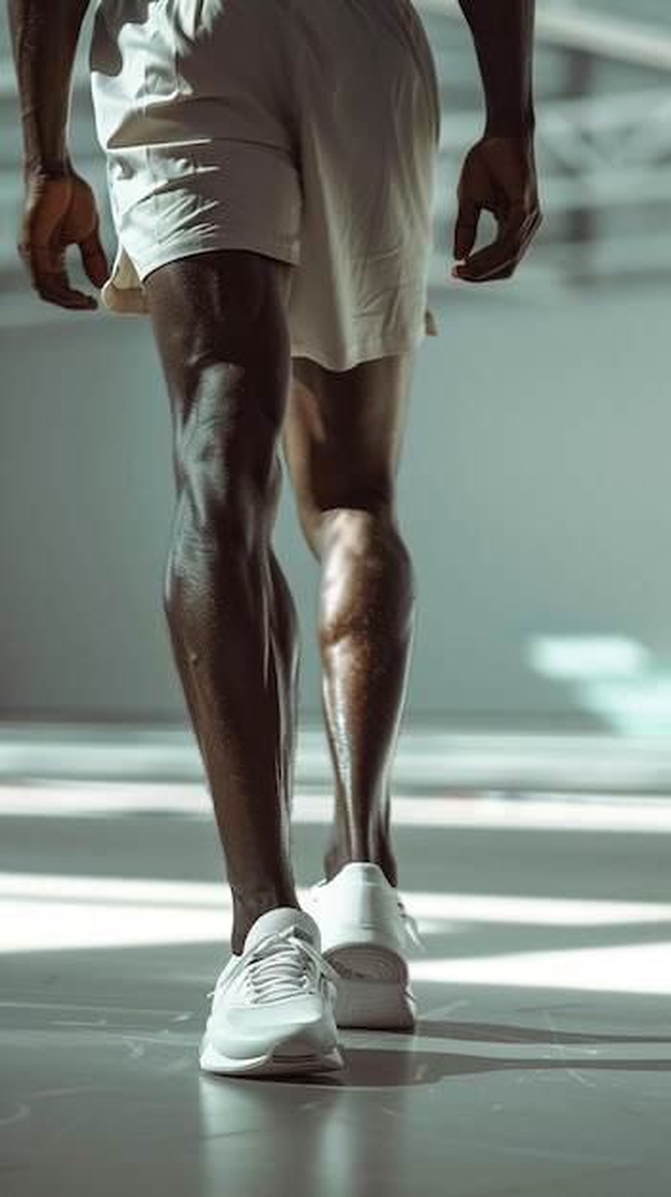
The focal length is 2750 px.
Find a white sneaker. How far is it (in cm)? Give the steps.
Location: (274, 1004)
Opposite edges: (255, 1073), (299, 911)
Apparent span = √((299 - 255)² + (1073 - 911)²) = 168 px
Real span ≈ 13.4 cm
Depth = focal length · real span / apparent span = 2750 · 13.4 / 168 = 219.3 cm
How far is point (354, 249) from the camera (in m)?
2.606
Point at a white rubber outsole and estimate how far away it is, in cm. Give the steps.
Location: (272, 1062)
Opposite edges: (201, 1064), (341, 1058)
Apparent span = √((341 - 201)² + (1064 - 1058)²) = 140 px
Real span ≈ 11.1 cm
Depth = focal length · real span / apparent span = 2750 · 11.1 / 140 = 218.0 cm
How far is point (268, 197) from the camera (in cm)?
244.1
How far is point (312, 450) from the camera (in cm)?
271.1
